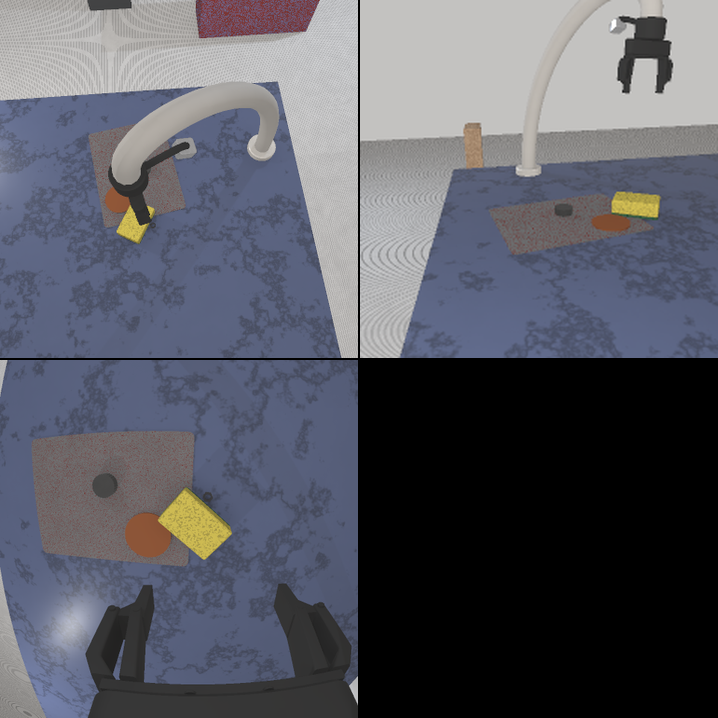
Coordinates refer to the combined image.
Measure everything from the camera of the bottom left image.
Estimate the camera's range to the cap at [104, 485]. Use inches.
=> 16.9 in.
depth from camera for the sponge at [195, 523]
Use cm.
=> 41.6 cm.
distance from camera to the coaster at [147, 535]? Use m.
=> 0.472 m.
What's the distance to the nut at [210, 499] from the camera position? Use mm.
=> 432 mm.
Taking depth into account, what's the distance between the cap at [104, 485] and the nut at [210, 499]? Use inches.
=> 7.5 in.
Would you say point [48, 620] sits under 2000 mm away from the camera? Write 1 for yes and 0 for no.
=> 1
